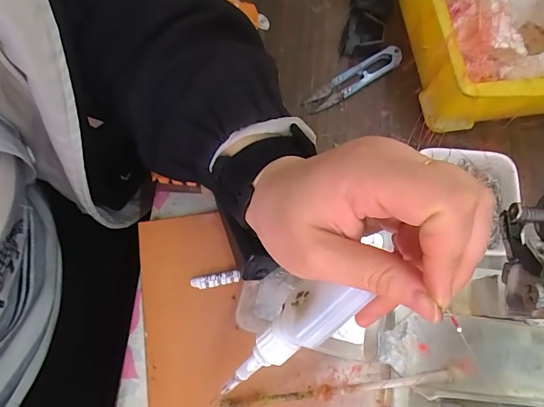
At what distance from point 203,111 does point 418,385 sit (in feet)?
0.73

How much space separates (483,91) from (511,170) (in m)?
0.07

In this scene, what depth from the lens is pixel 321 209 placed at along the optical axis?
17.4 centimetres

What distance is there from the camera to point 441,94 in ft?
1.04

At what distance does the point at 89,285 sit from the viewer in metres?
0.40

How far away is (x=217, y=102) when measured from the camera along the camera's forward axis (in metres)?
0.24

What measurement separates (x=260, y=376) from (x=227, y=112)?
0.18m

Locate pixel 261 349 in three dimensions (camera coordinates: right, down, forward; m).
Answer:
(-0.006, 0.079, 0.222)

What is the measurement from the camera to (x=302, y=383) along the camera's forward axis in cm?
29.1

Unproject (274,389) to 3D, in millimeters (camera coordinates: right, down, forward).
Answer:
(2, 131, 288)

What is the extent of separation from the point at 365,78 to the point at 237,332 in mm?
243

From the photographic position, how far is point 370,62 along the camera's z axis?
1.177 ft

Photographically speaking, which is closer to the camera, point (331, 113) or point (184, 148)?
point (184, 148)

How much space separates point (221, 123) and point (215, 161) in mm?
23

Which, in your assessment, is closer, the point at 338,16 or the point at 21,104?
the point at 21,104

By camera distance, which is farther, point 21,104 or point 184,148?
point 21,104

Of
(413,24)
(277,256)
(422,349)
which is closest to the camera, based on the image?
(277,256)

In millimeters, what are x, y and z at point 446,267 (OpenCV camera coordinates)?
(65, 24, 148)

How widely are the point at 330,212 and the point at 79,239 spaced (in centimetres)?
30.1

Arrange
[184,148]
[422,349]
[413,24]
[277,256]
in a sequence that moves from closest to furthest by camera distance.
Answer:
[277,256] < [184,148] < [422,349] < [413,24]

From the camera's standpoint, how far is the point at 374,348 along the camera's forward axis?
0.29m

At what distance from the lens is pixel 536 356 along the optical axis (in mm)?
274

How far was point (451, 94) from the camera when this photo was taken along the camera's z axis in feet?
0.98
